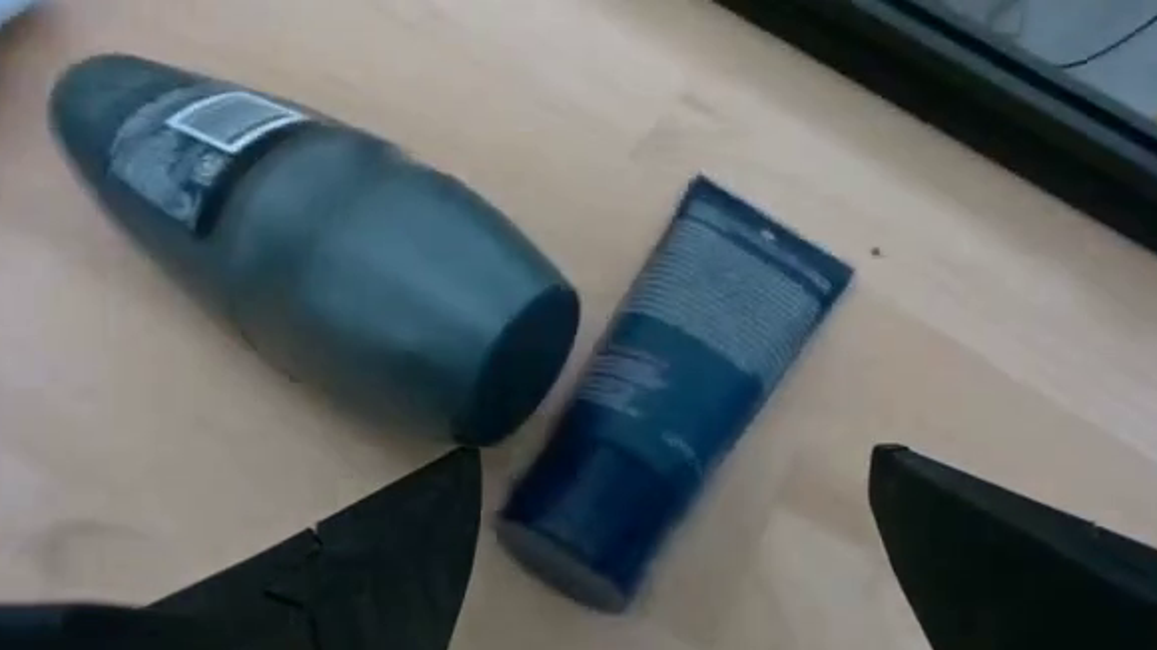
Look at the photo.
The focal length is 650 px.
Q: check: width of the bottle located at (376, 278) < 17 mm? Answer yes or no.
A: No
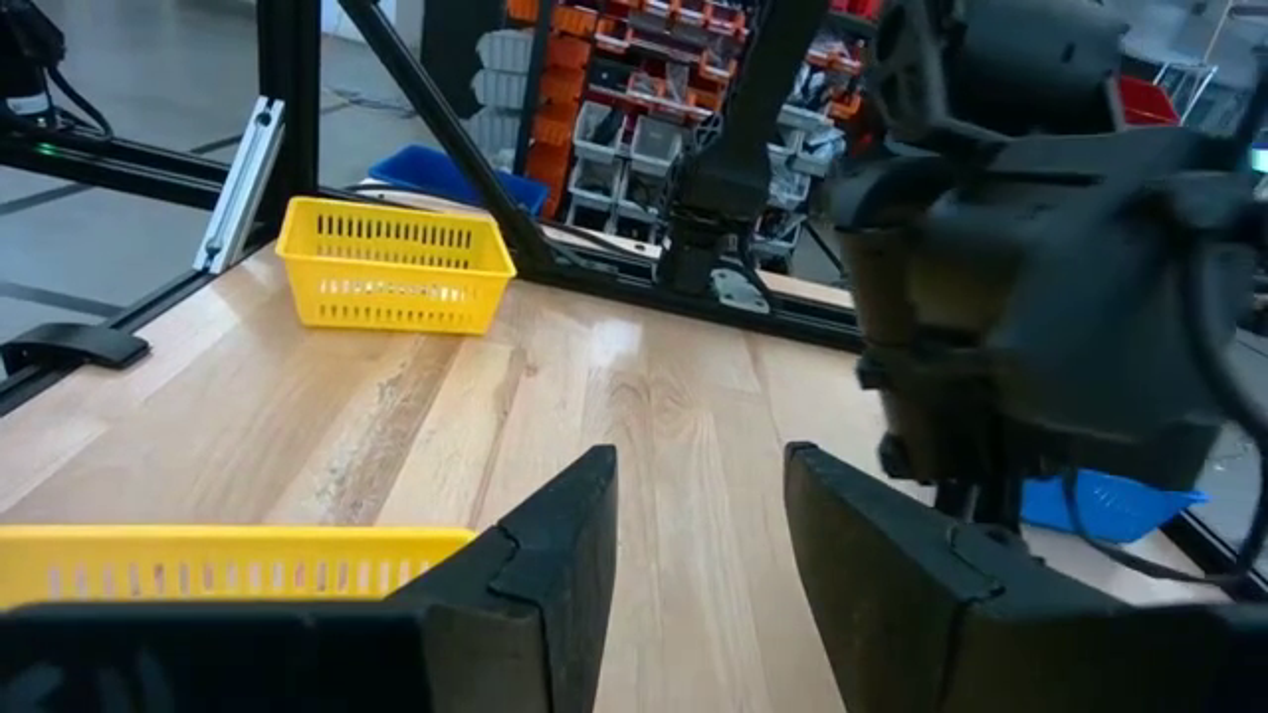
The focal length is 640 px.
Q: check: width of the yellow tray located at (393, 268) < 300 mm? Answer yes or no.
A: Yes
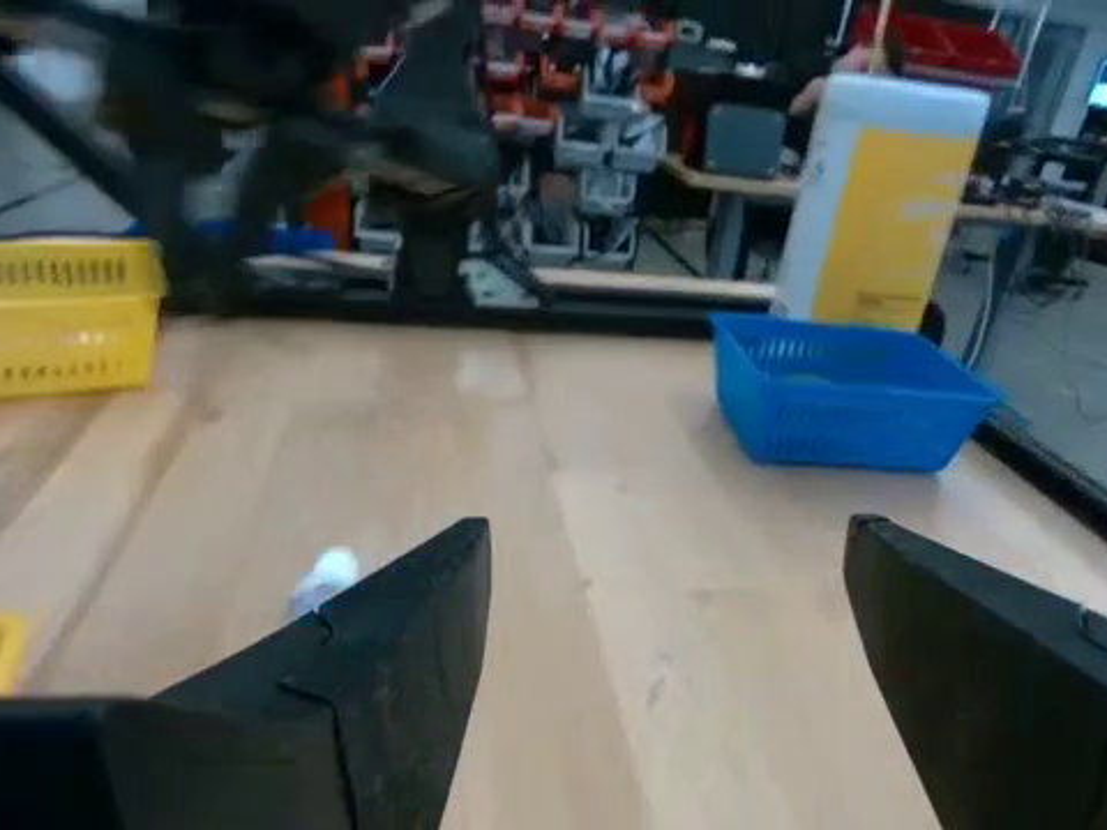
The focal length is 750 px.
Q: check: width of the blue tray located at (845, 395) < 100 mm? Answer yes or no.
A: No
